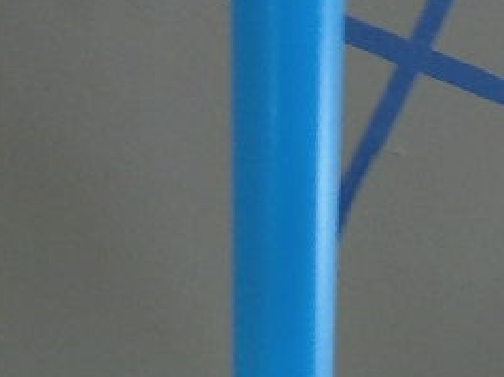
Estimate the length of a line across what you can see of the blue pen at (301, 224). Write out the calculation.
True size ≈ 1.5 cm
Endpoints: (235, 224), (338, 224)
Size in pixels = 338 − 235 = 103 px
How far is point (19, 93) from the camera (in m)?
0.334
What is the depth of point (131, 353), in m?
0.373
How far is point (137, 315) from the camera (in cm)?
36.8
